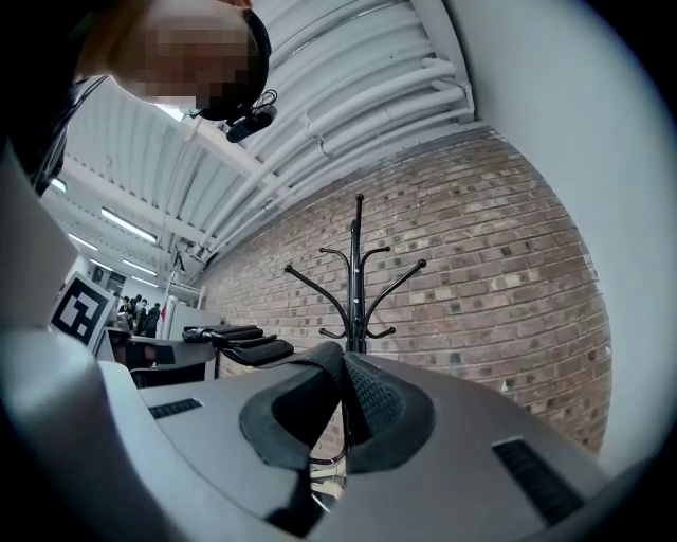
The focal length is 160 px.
Could you figure out which of the surface at x=216, y=190 and the surface at x=294, y=188 is farther away? Return JSON.
=> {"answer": "surface at x=216, y=190"}
Measure how much further back the surface at x=406, y=315 is relative to the coat rack at x=357, y=276. [cm] Return JSON.
=> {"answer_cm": 15}
I need to know if the surface at x=431, y=220 is closer than 30 centimeters to the camera. Return JSON.
=> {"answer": false}
